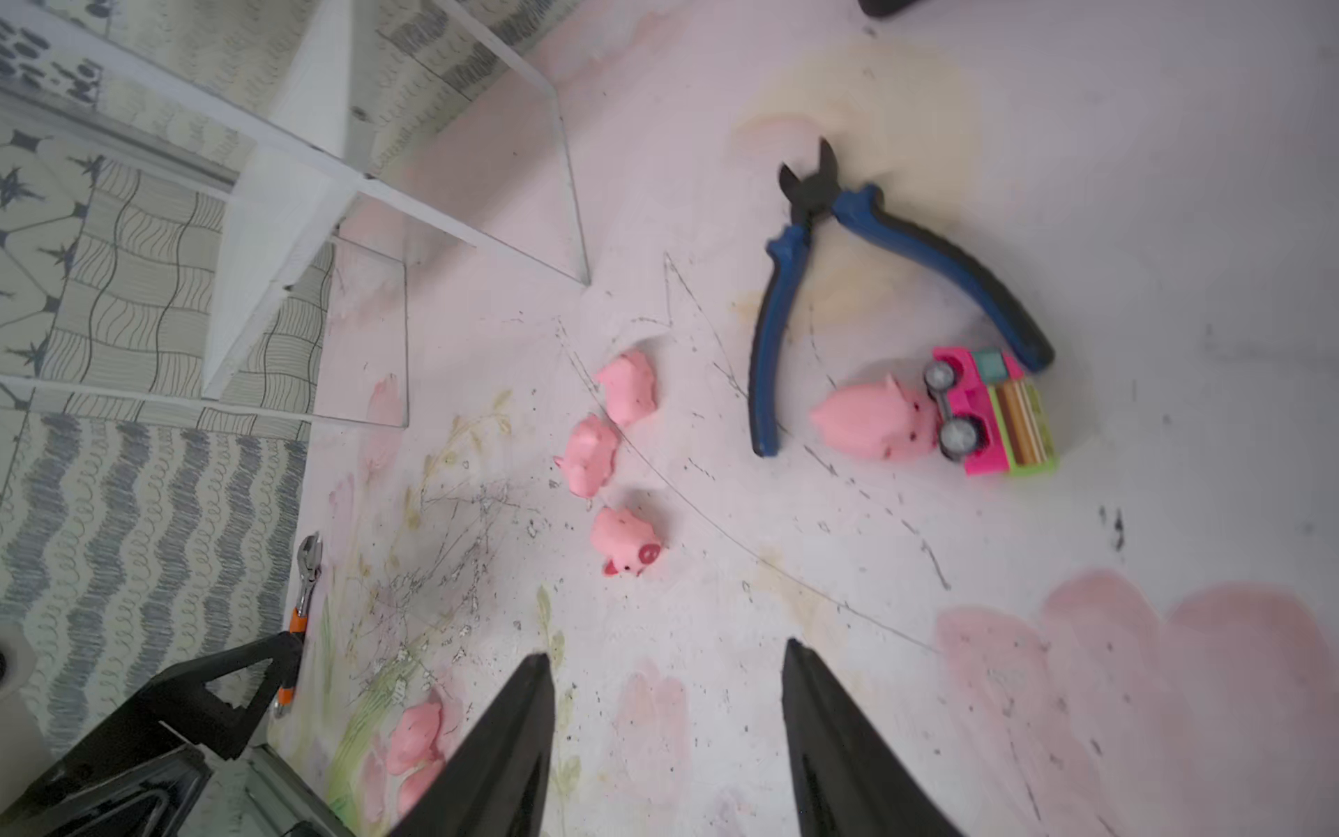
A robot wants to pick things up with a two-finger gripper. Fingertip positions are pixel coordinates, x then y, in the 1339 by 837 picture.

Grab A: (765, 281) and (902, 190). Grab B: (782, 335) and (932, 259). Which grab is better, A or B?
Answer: A

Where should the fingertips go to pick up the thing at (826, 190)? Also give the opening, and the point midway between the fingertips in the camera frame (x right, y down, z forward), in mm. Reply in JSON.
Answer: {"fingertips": [[851, 272], [930, 204]], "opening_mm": 41, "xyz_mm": [106, -74, 219]}

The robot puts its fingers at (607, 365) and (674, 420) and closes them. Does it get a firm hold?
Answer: Yes

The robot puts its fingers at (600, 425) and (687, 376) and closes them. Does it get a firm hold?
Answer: No

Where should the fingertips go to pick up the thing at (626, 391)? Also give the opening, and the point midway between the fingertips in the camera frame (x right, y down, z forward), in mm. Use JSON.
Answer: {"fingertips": [[630, 342], [643, 451]], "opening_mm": 69, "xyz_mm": [-17, -9, 300]}

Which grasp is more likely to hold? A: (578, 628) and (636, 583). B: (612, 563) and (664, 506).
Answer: B

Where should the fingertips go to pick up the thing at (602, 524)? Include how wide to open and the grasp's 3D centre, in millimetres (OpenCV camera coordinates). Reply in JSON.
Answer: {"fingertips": [[619, 580], [642, 497]], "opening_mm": 49, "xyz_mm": [-19, 72, 282]}

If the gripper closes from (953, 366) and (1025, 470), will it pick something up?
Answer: No

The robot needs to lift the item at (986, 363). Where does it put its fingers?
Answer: [[916, 491], [933, 335]]

